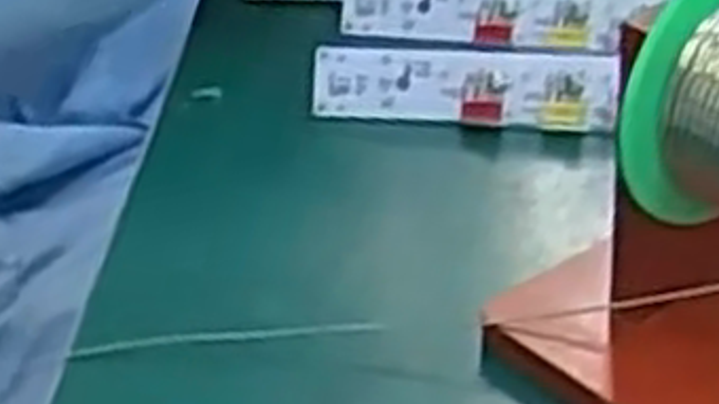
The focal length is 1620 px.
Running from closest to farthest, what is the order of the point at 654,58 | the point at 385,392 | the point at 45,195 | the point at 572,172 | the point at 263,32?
the point at 654,58
the point at 385,392
the point at 572,172
the point at 263,32
the point at 45,195

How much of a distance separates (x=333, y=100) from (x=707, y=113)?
173 millimetres

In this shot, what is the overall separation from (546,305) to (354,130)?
0.126 m

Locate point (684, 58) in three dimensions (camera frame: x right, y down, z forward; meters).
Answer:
(0.072, -0.032, 0.357)

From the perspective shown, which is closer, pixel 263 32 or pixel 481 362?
pixel 481 362

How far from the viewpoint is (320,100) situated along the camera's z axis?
0.505 meters

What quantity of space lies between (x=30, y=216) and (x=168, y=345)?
0.355 metres

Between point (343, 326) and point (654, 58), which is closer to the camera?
point (654, 58)

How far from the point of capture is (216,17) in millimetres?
572

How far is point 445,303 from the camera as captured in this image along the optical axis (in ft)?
1.390

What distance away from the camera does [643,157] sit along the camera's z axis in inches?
14.14

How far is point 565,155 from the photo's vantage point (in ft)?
1.591

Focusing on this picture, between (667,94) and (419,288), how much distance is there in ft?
0.333

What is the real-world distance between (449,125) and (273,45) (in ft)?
0.267

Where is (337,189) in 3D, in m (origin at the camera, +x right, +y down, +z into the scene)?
(-0.007, -0.004, 0.487)

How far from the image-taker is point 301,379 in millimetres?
400

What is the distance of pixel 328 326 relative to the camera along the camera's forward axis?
1.349ft

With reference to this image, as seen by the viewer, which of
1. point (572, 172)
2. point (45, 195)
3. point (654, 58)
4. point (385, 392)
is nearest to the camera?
point (654, 58)

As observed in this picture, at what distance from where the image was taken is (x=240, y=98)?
1.713 feet

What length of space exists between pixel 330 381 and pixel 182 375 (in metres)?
0.037

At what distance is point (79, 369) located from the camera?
1.331 ft

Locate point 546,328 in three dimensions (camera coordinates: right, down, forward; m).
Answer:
(0.046, 0.031, 0.393)

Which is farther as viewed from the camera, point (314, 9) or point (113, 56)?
point (113, 56)
